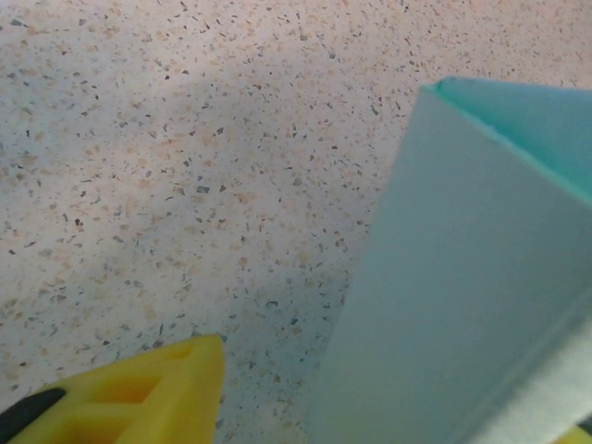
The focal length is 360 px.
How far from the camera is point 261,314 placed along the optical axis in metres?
0.134

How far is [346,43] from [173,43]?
0.297 feet

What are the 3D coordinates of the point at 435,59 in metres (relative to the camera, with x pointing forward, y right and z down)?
(0.213, 0.083, -0.096)

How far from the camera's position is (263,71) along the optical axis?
170mm

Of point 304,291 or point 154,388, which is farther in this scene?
point 304,291

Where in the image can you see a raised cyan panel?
(462, 277)

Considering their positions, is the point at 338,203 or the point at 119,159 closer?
the point at 119,159

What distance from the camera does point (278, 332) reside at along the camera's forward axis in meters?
0.134

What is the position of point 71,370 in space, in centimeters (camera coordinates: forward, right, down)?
(11.0, -6.9, 4.6)

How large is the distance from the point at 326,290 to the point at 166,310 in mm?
61

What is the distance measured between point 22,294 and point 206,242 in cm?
6.0

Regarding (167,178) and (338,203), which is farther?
(338,203)

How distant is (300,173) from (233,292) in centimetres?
5.9

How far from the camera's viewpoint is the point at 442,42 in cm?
22.1

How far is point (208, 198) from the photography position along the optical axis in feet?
0.464

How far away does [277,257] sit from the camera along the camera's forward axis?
143 millimetres

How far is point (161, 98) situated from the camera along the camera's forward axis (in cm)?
14.9

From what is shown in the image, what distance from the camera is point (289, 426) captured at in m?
0.125
